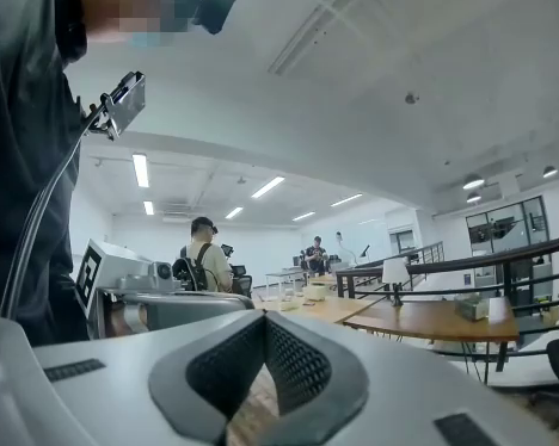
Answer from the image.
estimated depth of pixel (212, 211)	6.23 m
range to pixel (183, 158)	3.39 m
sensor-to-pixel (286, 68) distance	1.83 m
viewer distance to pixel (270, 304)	1.78 m
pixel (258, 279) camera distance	6.26 m
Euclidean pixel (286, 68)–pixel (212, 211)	5.30 m
